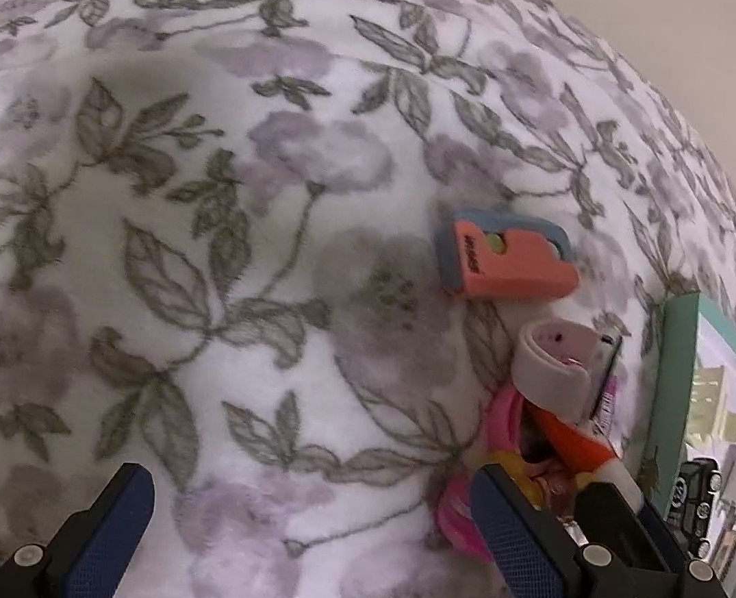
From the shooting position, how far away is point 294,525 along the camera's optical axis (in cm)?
14.5

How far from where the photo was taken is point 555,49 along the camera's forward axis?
279 millimetres

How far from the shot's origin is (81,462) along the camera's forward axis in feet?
0.412

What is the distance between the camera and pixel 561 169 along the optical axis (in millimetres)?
235

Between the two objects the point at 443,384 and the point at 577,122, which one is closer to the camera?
the point at 443,384

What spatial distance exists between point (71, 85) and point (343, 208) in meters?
0.162

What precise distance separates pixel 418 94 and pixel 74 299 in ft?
0.654

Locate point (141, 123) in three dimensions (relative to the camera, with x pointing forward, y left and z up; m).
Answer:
(0.167, 0.103, 0.087)

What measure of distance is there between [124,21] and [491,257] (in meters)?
0.245

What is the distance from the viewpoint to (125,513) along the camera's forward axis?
0.081m

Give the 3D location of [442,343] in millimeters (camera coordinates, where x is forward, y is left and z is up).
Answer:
(182, -33, -19)

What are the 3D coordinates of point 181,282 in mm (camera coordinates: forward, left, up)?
(156, 74, 8)

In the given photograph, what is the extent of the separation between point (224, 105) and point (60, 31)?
0.138m

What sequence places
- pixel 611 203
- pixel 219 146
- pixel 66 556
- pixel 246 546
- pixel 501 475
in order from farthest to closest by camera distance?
pixel 611 203 → pixel 219 146 → pixel 246 546 → pixel 501 475 → pixel 66 556

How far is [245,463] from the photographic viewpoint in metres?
0.146

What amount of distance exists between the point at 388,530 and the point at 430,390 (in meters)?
0.062

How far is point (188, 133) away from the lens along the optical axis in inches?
6.81

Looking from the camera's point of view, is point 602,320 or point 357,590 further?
point 602,320

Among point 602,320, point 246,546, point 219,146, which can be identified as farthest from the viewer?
point 602,320

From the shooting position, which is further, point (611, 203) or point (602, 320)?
point (611, 203)

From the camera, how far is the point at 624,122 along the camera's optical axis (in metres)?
0.278

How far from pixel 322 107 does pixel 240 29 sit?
0.076 meters

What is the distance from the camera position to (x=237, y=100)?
0.605 feet
